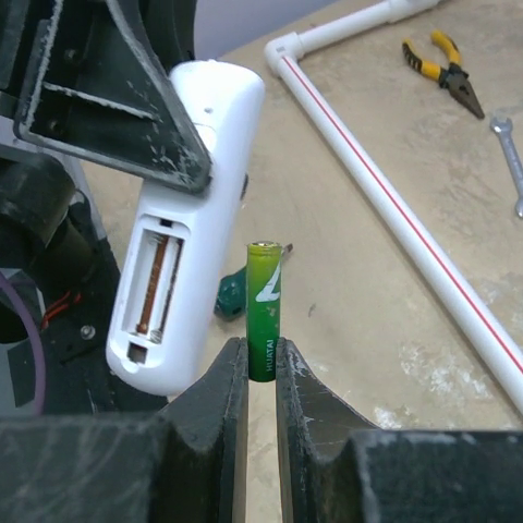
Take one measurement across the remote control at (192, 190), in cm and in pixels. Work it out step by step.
Real size: about 13.9 cm
Opposite edges: (143, 390), (224, 62)
Size in pixels = sqrt((224 - 143)^2 + (390 - 62)^2) = 338 px
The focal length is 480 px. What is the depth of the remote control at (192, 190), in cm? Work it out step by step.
Distance from the camera = focal length * real size / size in pixels = 480 * 13.9 / 338 = 19.7 cm
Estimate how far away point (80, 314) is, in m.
0.453
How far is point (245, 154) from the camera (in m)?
0.195
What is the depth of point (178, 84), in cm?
19.3
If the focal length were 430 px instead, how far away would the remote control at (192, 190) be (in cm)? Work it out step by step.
Distance from the camera = focal length * real size / size in pixels = 430 * 13.9 / 338 = 17.7 cm
